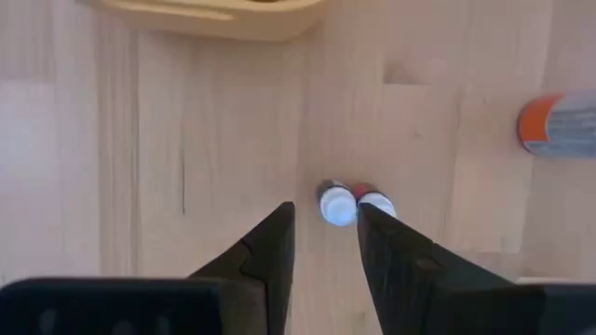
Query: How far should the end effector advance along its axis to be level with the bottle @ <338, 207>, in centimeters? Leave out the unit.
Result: 3.6
